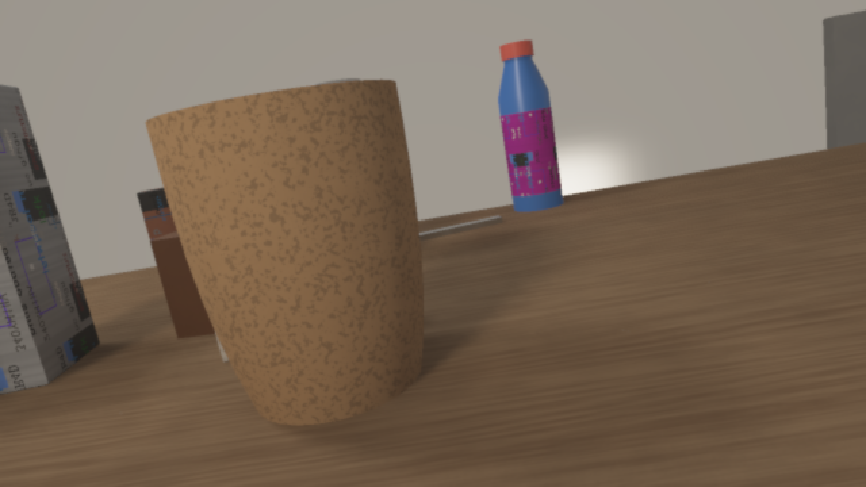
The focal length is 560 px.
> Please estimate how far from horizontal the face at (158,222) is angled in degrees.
90
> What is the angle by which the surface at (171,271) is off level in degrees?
90
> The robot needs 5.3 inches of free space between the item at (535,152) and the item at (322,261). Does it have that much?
Yes
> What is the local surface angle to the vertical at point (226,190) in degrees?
1
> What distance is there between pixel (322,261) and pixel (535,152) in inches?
14.4
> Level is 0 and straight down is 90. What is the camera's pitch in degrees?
12
